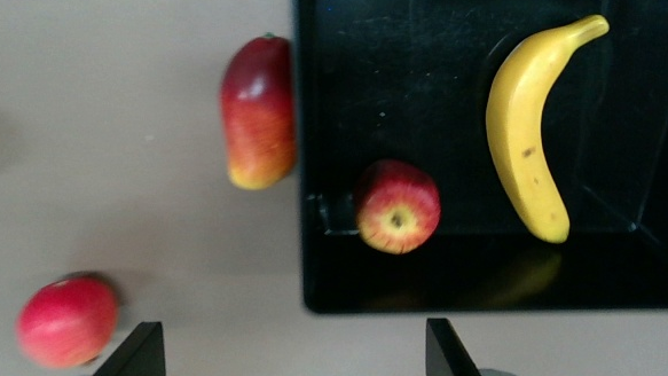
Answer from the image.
Prompt: Find the depth of the pomegranate. In m, please.
Response: 0.378m

Prompt: how far left-right is the pomegranate relative to the hand
In m, please.
Response: Left: 0.213m

